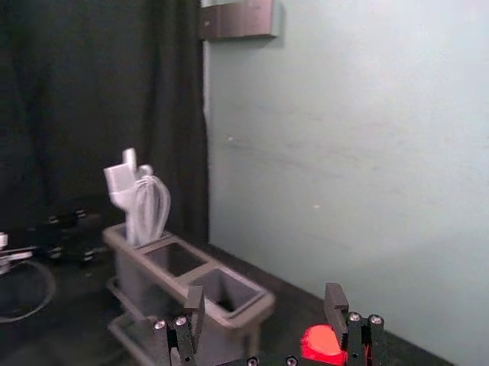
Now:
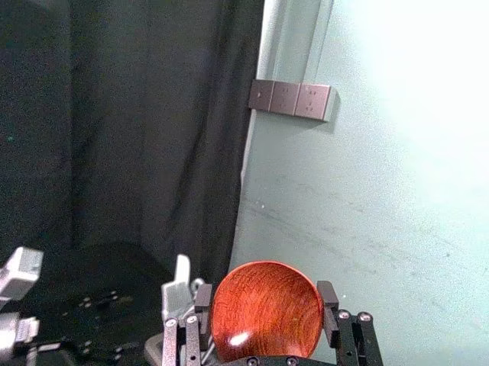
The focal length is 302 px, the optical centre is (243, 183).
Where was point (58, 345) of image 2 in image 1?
[28, 253]
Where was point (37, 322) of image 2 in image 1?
[5, 235]
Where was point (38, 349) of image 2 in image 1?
[10, 257]
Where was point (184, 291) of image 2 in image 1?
[129, 174]
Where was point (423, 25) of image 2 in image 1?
out of view
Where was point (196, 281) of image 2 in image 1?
[142, 168]
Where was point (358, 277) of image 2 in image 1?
[326, 184]
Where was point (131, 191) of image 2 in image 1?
[96, 139]
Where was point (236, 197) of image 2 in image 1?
[204, 135]
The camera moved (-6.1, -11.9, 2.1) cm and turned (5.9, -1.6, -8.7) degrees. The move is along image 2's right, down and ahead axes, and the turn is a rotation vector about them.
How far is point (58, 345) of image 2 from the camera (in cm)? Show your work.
In image 1: (28, 253)
Lens distortion: small
Corrected for the turn = (28, 253) rotated by (-5.9, 1.6, 8.7) degrees = (25, 251)
Shift in y = 251 − 345 = -94 px
Pixels from centre = 251 − 183 = 68 px
Depth = (focal length × move down − pixels from centre × move ahead) / shift = (302 × (-11.9) − 68 × 2.1) / (-94) = (-3593.8 − 142.8) / (-94) = -3736.6 / (-94) = 39.8 cm
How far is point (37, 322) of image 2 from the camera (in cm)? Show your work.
In image 1: (5, 235)
Lens distortion: small
Corrected for the turn = (5, 235) rotated by (-5.9, 1.6, 8.7) degrees = (7, 230)
Shift in y = 230 − 322 = -92 px
Pixels from centre = 230 − 183 = 47 px
Depth = (focal length × move down − pixels from centre × move ahead) / shift = (302 × (-11.9) − 47 × 2.1) / (-92) = (-3593.8 − 98.7) / (-92) = -3692.5 / (-92) = 40.1 cm
